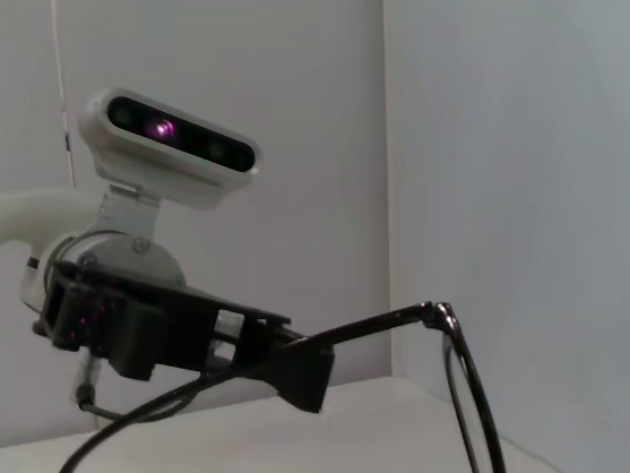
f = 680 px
**Estimate the real-world distance between the surface at 407,78 and the surface at 311,311.**
About 0.300 meters, straight-line.

**Estimate the real-world distance between the surface at 324,196 and the surface at 252,206.**
About 0.089 meters, straight-line.

**Estimate the real-world distance between the surface at 77,165 and the surface at 377,146.**
About 0.346 meters, straight-line.

**the surface at 252,206 further than 2 meters from cam**
no

